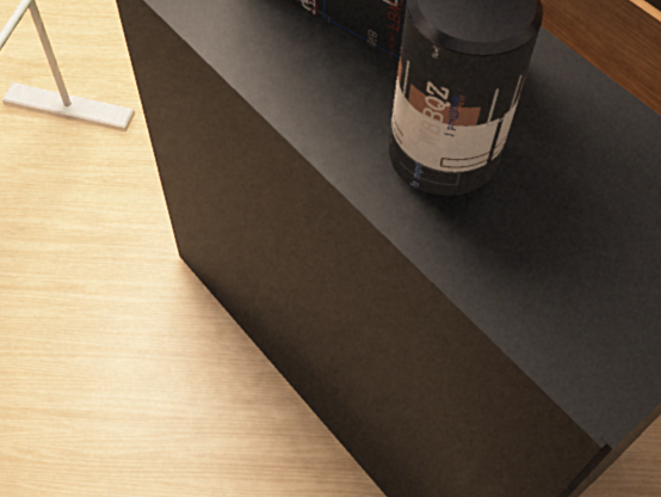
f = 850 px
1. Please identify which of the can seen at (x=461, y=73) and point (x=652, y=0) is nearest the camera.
can seen at (x=461, y=73)
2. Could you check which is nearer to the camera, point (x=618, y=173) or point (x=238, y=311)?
point (x=618, y=173)
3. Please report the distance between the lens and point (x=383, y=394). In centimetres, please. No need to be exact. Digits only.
64
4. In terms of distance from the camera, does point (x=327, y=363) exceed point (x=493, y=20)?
Yes.
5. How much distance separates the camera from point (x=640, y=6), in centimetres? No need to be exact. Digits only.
63
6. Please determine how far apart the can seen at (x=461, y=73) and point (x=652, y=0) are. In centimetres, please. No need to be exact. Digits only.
30
